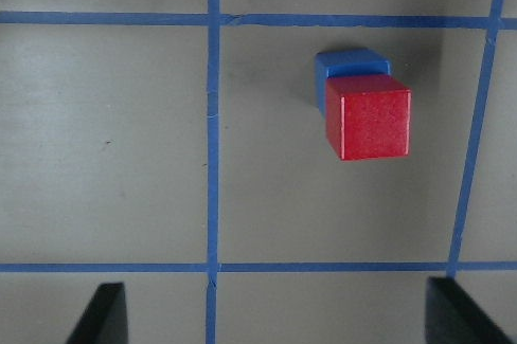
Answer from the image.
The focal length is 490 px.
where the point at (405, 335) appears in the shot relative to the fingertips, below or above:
Below.
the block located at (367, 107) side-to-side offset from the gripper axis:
Right by 3.1 inches.
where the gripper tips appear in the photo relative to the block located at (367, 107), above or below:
Below.
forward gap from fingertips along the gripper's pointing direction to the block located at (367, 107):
7.3 inches.
